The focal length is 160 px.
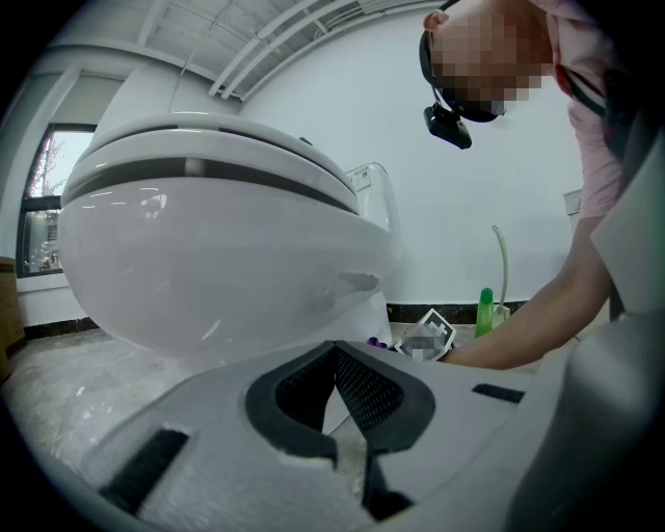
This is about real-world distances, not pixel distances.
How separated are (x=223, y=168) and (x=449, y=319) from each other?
85.2cm

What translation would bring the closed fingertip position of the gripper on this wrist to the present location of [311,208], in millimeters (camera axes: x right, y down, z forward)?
(-27, -107, 31)

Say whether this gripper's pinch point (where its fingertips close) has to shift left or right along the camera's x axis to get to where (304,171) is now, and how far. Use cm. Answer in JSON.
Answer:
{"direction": "left", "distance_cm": 3.2}

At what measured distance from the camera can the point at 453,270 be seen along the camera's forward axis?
1.910ft

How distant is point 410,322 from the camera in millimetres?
685

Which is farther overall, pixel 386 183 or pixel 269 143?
pixel 386 183

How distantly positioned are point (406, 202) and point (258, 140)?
2.385 ft

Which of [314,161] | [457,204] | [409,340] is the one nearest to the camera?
[314,161]

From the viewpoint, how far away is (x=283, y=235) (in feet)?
0.398

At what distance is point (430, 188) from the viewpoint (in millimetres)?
599

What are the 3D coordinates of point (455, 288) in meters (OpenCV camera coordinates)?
(0.545, 0.102, 0.581)

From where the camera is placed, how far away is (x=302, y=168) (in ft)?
0.404

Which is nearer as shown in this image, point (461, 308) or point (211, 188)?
point (211, 188)

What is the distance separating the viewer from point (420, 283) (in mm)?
661

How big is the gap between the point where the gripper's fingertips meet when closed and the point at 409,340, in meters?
0.192

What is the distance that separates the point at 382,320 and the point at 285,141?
0.560 m

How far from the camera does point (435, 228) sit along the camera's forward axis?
608 mm

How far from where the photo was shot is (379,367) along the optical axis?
0.229 feet

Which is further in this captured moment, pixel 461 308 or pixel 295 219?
pixel 461 308

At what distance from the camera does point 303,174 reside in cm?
12.5

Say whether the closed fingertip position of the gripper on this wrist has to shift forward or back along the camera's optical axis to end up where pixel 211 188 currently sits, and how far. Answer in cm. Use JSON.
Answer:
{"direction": "back", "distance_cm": 3.0}

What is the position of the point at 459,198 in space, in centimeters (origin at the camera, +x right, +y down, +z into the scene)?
(55.7, -28.9, 54.0)

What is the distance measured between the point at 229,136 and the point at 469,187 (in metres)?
0.836

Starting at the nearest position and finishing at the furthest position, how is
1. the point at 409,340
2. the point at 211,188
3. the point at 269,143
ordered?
1. the point at 211,188
2. the point at 269,143
3. the point at 409,340

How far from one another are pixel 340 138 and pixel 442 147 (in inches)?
22.42

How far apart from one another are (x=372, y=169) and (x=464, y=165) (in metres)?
0.513

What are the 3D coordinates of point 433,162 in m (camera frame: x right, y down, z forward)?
(0.472, -0.475, 0.572)
